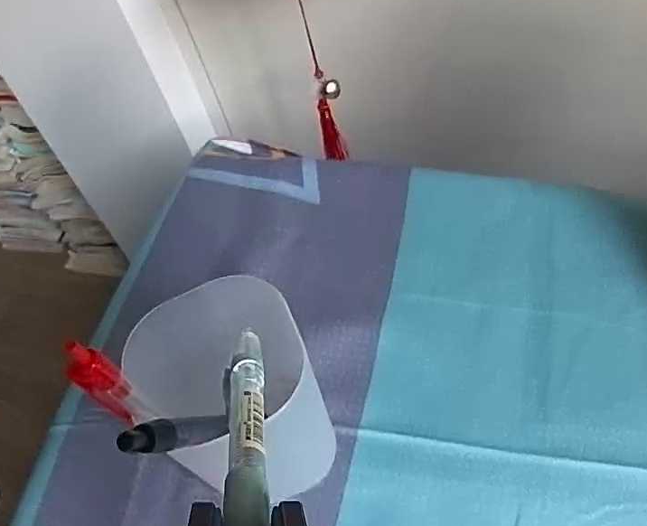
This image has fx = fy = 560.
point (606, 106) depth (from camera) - 498 mm.
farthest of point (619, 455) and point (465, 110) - Point (465, 110).
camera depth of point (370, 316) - 313 mm.
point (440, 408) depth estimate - 273 mm.
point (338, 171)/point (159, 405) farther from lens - Point (338, 171).
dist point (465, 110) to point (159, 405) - 477 mm.
